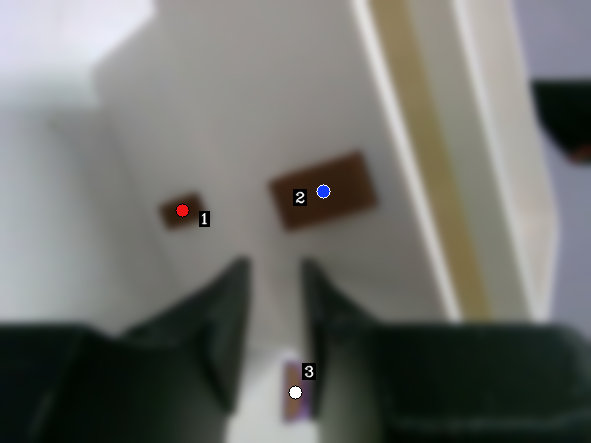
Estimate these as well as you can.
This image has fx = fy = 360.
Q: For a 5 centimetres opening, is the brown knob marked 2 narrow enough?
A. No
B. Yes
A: B
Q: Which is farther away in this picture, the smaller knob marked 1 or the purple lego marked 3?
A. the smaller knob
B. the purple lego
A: B
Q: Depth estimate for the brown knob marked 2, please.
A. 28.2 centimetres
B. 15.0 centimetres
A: B
